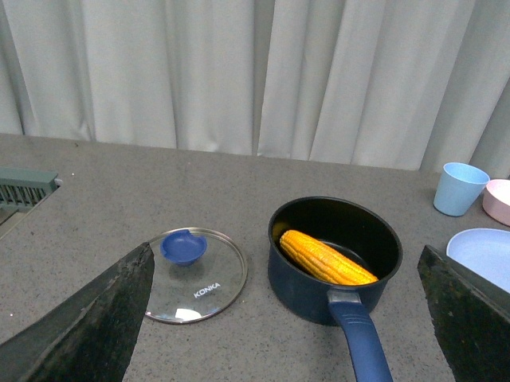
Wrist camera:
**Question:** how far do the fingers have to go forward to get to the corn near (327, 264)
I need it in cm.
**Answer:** approx. 21.5 centimetres

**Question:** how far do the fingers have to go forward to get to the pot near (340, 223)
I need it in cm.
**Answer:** approx. 31.6 centimetres

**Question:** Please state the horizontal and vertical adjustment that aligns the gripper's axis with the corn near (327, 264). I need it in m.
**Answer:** right 0.078 metres; down 0.200 metres

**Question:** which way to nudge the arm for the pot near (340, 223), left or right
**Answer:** right

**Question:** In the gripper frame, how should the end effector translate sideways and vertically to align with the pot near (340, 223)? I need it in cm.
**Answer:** right 12.0 centimetres; down 20.9 centimetres

